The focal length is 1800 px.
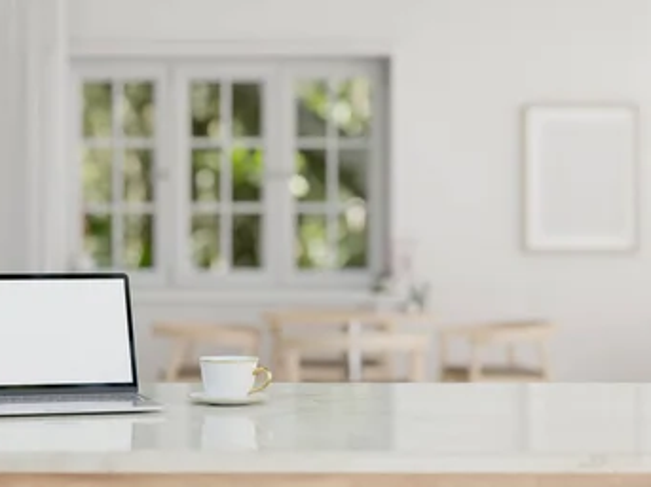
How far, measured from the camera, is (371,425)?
10.1 ft

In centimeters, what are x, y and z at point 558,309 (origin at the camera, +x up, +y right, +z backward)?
(-36, 127, -987)

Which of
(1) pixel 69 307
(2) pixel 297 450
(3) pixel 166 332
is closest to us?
(2) pixel 297 450

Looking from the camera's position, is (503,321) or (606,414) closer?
(606,414)

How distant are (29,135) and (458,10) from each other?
241cm

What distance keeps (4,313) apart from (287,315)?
220 inches

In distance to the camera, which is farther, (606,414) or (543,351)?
(543,351)

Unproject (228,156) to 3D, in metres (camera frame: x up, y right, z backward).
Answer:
(0.49, -0.54, -10.05)

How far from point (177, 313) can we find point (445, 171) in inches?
65.2

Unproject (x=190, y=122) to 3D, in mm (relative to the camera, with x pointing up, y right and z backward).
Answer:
(679, -753, -10065)

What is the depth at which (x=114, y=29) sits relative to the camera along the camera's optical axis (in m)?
9.80

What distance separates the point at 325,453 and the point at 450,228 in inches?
281

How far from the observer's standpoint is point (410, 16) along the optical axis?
979cm

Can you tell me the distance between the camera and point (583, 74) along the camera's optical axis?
9.81 metres

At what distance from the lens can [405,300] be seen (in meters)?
9.36

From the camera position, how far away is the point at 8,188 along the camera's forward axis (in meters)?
9.55

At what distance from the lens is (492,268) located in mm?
9844

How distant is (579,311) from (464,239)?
2.43 feet

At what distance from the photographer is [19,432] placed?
9.67 ft

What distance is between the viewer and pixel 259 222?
397 inches

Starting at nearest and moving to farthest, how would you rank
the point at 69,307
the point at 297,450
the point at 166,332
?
the point at 297,450, the point at 69,307, the point at 166,332

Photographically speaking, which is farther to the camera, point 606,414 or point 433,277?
point 433,277

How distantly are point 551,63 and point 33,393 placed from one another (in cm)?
679
